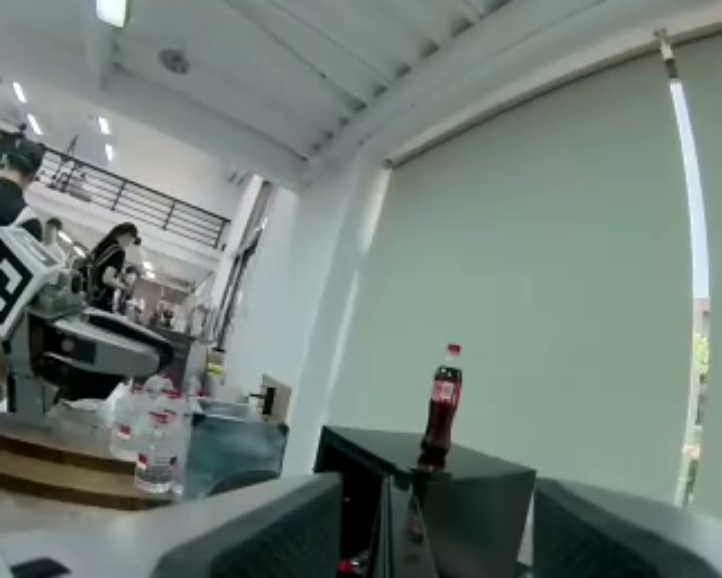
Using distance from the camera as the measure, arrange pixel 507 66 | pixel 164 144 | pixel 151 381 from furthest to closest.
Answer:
pixel 164 144 > pixel 151 381 > pixel 507 66

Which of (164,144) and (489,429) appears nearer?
(489,429)

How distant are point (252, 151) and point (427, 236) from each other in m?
2.030

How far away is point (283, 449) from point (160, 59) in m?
2.303

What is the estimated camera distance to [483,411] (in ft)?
3.549

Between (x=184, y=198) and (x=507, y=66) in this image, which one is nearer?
(x=507, y=66)

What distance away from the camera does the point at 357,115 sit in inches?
91.74

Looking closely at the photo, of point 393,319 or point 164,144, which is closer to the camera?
point 393,319

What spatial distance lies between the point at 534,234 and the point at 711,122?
71.9 cm

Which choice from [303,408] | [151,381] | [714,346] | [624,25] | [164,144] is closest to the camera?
[714,346]

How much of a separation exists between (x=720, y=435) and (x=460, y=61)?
1.843 metres

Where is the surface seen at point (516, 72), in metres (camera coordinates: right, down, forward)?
(0.660, -1.006, 1.293)

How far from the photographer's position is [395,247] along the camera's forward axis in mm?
1912

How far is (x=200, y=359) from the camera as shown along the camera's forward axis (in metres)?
3.241

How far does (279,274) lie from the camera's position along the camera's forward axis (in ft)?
9.773

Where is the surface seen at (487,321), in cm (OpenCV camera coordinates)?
(47.0, 12.0, 119.3)

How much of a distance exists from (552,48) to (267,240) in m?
3.264

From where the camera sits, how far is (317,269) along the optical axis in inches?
87.38

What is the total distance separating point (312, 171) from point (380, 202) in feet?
3.271

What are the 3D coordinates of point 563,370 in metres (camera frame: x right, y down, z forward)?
(0.604, 0.246, 0.876)

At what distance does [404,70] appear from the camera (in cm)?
185.1

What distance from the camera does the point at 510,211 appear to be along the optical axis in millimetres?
1264

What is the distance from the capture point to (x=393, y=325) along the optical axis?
169.2 cm
